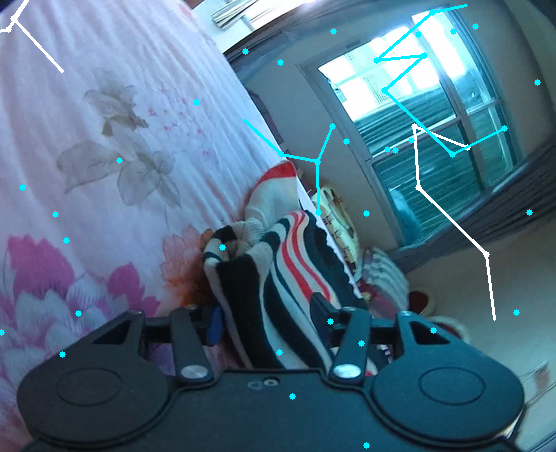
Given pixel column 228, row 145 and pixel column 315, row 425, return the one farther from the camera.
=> pixel column 228, row 145
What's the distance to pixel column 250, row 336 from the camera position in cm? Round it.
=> 12 cm
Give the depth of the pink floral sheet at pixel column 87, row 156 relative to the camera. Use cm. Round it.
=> 10 cm
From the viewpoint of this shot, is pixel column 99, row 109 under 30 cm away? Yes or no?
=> yes
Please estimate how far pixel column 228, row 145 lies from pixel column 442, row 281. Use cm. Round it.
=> 218 cm
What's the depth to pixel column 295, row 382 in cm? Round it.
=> 6 cm
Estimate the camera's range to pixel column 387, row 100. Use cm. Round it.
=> 155 cm
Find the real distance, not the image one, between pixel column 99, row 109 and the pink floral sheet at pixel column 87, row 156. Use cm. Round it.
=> 4 cm
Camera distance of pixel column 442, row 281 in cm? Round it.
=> 178 cm
